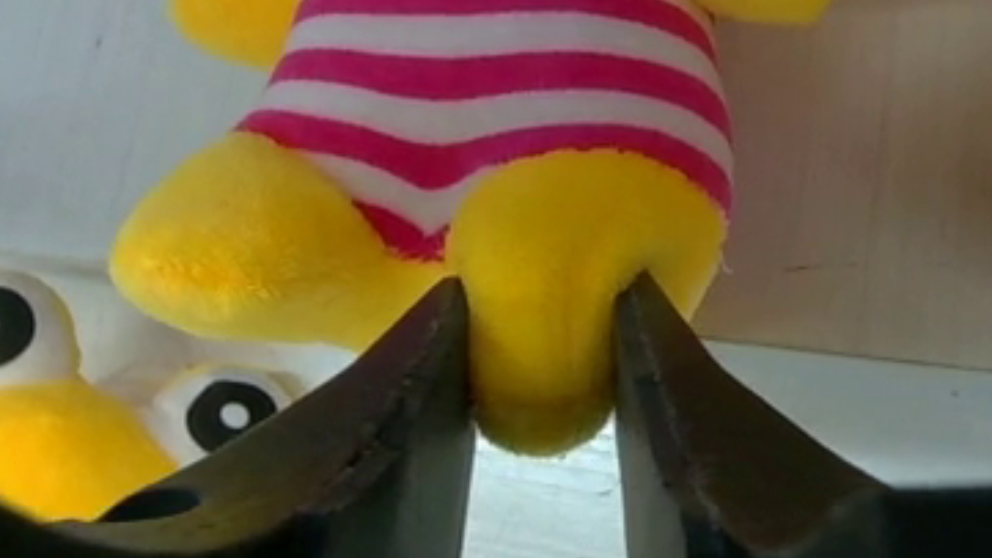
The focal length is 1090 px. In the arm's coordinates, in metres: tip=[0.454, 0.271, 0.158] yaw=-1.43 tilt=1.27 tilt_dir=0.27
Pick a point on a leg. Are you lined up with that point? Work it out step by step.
Leg: at (550, 237)
Where the gripper would land, going straight down: (544, 302)
Offset right in the picture ≈ 0.008 m
Offset up in the picture ≈ 0.003 m
Picture right, in the arm's axes = (cos(yaw), sin(yaw)) = (cos(-1.43), sin(-1.43)) = (0.140, -0.990)
Picture up, in the arm's axes = (-sin(yaw), cos(yaw)) = (0.990, 0.140)
Move = offset right × picture right + offset up × picture up = 0.008 × (0.140, -0.990) + 0.003 × (0.990, 0.140) = (0.004, -0.007) m
Goal = tip + move = (0.454, 0.271) + (0.004, -0.007) = (0.458, 0.264) m
Length of the move = √(0.004² + (-0.007)²) = 0.008 m
Lined up (within 0.02 m)? 0.008 < 0.02, so yes
